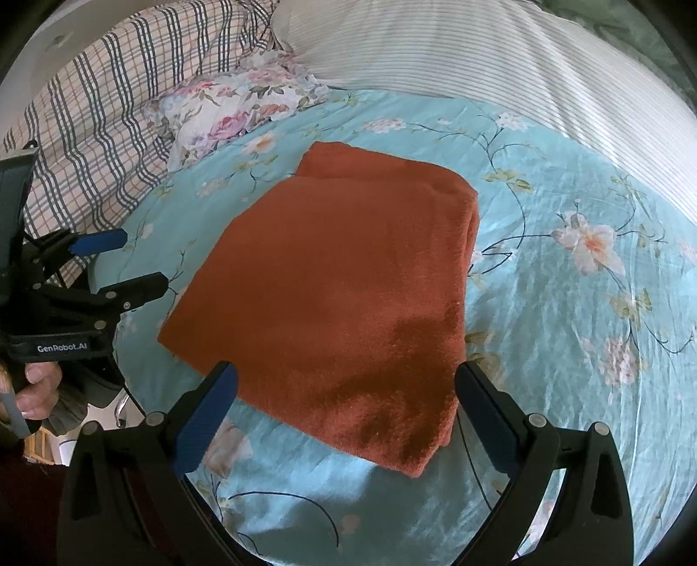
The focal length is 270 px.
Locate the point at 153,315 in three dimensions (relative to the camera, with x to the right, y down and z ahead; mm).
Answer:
(-215, 32, 242)

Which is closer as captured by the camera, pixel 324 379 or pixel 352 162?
pixel 324 379

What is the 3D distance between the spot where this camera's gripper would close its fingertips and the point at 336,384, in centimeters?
3.6

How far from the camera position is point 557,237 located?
9.35 inches

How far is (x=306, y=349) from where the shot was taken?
172 mm

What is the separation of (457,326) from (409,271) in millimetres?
52

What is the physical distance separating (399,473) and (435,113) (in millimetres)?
532

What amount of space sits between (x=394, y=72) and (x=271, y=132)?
0.307 meters

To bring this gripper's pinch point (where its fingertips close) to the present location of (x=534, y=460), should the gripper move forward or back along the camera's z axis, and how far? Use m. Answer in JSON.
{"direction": "back", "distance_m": 0.083}

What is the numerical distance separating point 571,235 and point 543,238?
0.045 metres

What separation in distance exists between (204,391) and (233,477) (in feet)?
0.409

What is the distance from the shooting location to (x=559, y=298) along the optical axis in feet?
0.619

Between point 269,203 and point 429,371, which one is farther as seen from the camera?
point 269,203

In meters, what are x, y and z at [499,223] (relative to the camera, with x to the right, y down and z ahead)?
(0.178, -0.074, 0.268)

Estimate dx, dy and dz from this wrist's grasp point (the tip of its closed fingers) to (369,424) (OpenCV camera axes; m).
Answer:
(0.012, 0.042, 0.009)

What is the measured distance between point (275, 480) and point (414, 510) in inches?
3.71

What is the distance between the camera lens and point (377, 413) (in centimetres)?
14.0

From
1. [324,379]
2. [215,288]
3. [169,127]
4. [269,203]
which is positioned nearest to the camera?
[324,379]

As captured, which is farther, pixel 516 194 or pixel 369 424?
pixel 516 194

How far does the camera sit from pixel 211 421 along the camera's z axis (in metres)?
0.079

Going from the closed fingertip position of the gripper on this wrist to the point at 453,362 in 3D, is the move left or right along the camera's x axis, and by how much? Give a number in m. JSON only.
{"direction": "right", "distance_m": 0.063}

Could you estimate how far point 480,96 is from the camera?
0.383 m

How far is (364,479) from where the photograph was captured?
141 millimetres

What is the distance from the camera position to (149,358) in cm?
21.1

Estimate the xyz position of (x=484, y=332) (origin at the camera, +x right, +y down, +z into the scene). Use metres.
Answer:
(0.111, 0.036, 0.193)

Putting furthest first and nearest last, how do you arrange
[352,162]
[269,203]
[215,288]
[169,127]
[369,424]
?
[169,127], [352,162], [269,203], [215,288], [369,424]

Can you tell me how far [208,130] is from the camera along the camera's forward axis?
484mm
